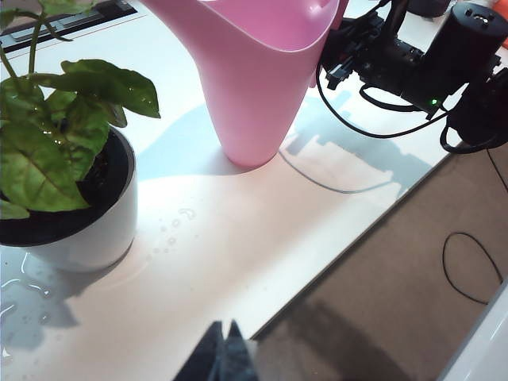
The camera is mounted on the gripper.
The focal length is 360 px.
[INFO] offset to the can at (254, 71), gripper frame: 0.00m to the right, 0.02m up, 0.27m forward.
[INFO] the white pot at (76, 230) from gripper fingertips: 0.23m.
